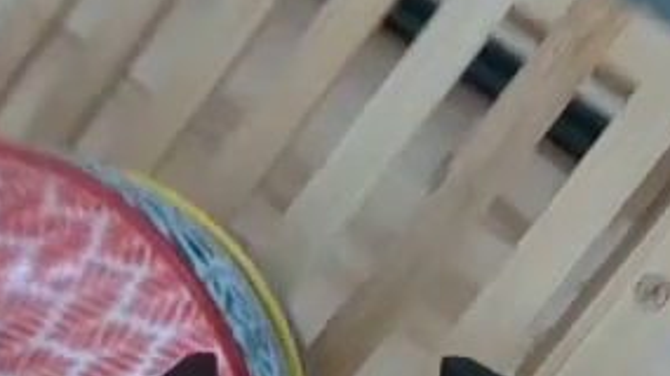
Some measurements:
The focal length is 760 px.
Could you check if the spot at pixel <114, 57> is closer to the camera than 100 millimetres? No.
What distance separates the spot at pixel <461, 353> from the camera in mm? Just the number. 204
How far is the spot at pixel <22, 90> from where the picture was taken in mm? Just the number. 229
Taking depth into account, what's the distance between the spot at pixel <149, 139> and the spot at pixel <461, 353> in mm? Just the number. 106
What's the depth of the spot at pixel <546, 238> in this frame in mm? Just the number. 205
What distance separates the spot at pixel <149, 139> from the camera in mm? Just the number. 219
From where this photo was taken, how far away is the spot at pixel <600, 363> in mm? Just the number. 200
